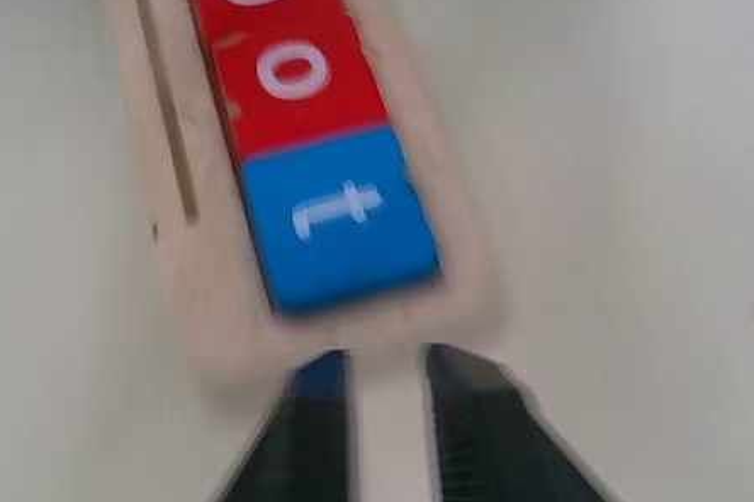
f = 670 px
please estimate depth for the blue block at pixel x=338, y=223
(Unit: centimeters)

Around 11.8 cm.

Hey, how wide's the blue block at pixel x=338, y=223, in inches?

Around 1.2 in.

